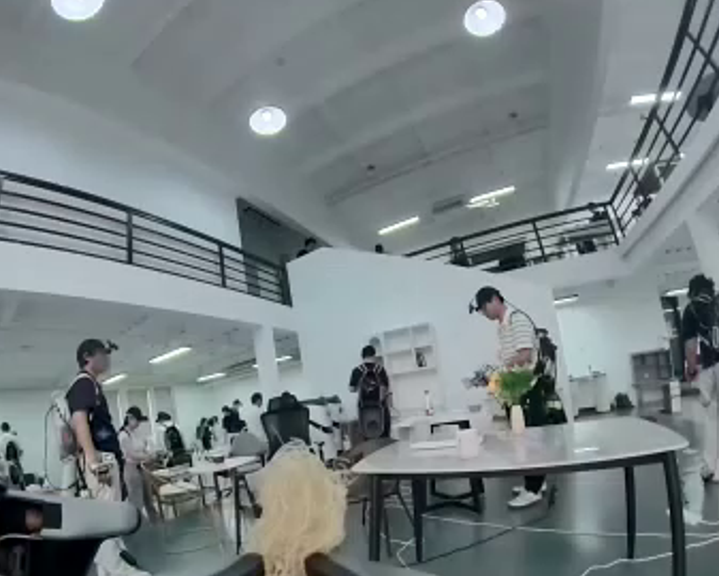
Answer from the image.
Q: Say which is more distant from the camera: the pale sponge located at column 297, row 498 or point column 414, row 306.
A: point column 414, row 306
Q: Judge whether point column 327, row 293 lies more than 2 m away from the camera.
A: yep
Q: How much farther from the camera is point column 500, row 144 than point column 139, row 397?
A: approx. 1.73 m
Q: Could you estimate how far point column 180, row 370 is from the camera?
A: approx. 4.90 m
Q: Point column 39, row 246 — depth?
A: approx. 2.21 m
Q: Tell me how far it is between the pale sponge located at column 297, row 498 and point column 139, row 397.
A: approx. 6.23 m
Q: Distance of point column 500, row 244 from the lens?
A: approx. 6.27 m
